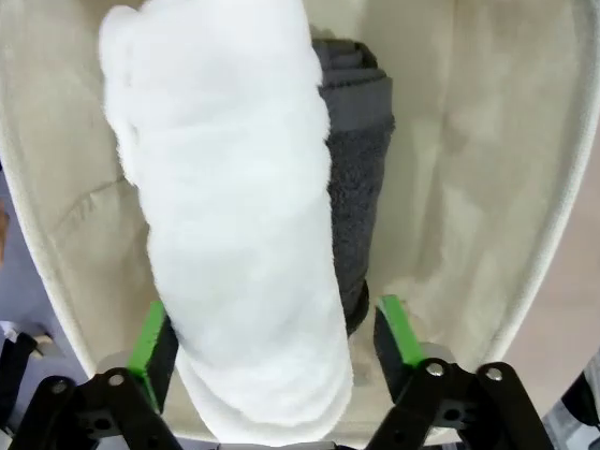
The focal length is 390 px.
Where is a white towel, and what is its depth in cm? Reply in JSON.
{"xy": [217, 114], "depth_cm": 10.1}
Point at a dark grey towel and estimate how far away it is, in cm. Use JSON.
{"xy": [357, 89], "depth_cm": 17.1}
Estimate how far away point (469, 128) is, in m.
0.21
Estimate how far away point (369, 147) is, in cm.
18.8
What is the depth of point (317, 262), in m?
0.13
